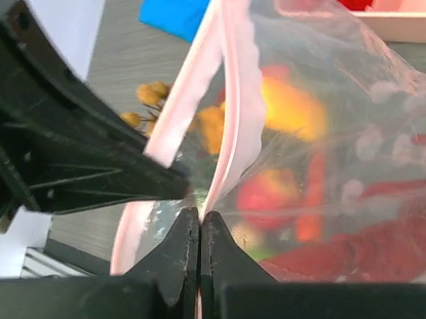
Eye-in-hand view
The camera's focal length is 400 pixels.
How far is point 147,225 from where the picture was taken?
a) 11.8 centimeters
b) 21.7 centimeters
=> b
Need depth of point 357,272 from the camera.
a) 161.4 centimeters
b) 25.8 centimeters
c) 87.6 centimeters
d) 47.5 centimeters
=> b
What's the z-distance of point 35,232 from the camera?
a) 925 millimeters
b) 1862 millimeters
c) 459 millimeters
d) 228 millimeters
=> a
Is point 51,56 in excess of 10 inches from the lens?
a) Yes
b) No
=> b
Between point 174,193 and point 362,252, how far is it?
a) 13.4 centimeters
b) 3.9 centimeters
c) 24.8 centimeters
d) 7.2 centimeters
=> a
